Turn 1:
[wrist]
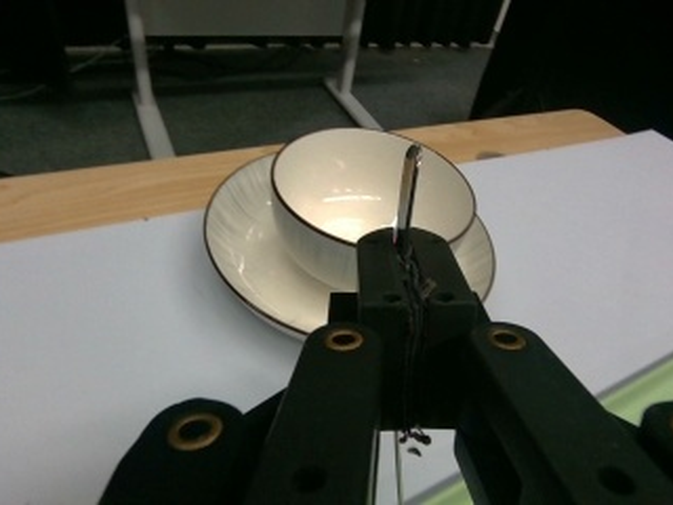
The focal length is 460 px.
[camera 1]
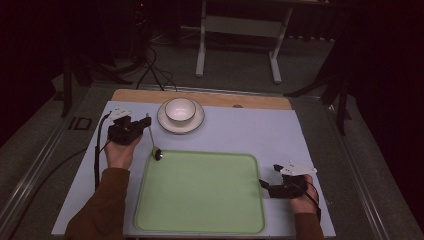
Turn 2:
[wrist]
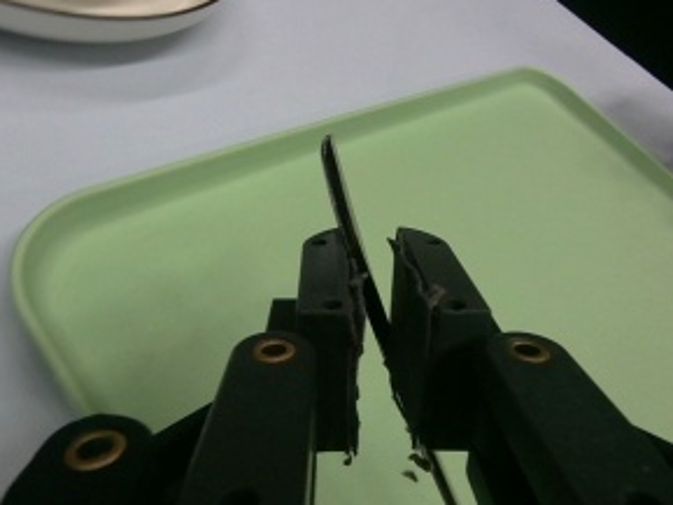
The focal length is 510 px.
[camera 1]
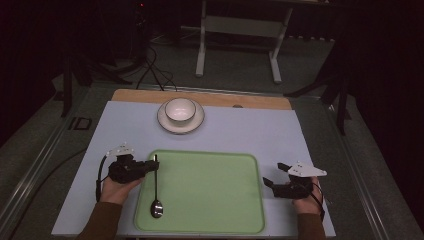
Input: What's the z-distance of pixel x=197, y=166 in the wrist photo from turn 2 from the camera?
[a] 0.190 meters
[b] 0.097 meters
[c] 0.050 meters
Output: [a] 0.190 meters
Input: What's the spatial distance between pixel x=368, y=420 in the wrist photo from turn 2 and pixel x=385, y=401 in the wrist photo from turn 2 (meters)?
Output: 0.010 meters
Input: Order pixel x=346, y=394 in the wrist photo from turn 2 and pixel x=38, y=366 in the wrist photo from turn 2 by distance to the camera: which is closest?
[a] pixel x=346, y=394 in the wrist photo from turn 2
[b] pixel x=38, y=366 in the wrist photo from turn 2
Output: [a] pixel x=346, y=394 in the wrist photo from turn 2
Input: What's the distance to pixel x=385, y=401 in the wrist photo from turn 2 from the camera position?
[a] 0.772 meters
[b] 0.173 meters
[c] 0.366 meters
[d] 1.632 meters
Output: [b] 0.173 meters
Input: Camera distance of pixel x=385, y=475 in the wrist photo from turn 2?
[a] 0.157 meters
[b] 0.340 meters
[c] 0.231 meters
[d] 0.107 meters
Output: [a] 0.157 meters
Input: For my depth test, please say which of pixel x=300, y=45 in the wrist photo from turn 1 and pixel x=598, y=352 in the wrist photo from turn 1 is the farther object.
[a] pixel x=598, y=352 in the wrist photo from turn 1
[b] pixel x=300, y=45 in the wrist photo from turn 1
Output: [b] pixel x=300, y=45 in the wrist photo from turn 1
